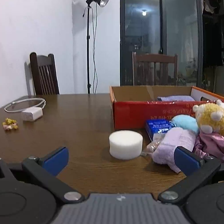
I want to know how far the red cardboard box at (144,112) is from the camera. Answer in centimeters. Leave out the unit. 38
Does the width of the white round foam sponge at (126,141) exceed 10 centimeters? No.
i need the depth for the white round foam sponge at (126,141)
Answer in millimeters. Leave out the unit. 279
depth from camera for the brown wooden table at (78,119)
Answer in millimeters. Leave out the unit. 469
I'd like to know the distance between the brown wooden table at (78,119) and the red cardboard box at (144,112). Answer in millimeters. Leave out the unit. 201
